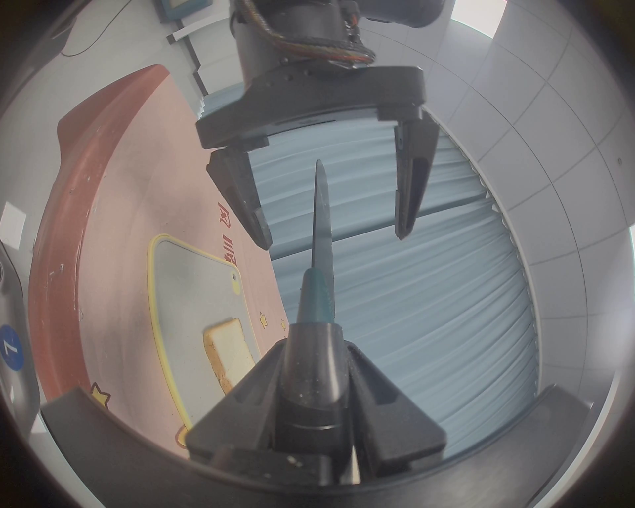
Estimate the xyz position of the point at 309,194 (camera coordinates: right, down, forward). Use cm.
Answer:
(-6.2, -45.4, 127.6)

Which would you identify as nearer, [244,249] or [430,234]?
[244,249]

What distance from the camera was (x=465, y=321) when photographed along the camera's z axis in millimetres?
1010

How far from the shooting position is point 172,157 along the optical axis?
0.590 feet

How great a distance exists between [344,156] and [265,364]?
1.60 m

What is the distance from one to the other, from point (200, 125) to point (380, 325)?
120.7 cm

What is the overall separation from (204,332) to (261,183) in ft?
4.56

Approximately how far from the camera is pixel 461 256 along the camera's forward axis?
1133mm

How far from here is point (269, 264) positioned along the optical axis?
59.3 cm

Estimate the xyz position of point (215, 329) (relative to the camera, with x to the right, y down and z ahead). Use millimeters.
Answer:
(-120, 90, 174)

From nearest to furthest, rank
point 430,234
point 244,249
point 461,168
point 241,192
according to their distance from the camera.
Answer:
point 241,192 < point 244,249 < point 430,234 < point 461,168

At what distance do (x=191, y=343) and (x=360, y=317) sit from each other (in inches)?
41.36

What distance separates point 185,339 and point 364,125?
199.9 cm

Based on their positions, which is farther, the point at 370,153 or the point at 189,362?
the point at 370,153

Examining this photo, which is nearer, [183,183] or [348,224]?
[183,183]

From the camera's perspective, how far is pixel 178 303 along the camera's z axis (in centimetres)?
14.3

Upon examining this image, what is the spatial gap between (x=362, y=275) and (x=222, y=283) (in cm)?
98.6

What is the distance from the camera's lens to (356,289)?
110.0 cm

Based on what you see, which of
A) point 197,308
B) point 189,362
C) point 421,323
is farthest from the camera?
point 421,323

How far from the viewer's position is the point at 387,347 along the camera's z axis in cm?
100.0

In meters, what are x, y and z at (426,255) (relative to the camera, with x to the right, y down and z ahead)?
(0.806, 0.012, 1.143)

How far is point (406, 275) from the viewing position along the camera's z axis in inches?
43.85

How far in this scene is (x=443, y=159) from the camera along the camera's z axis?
53.54 inches
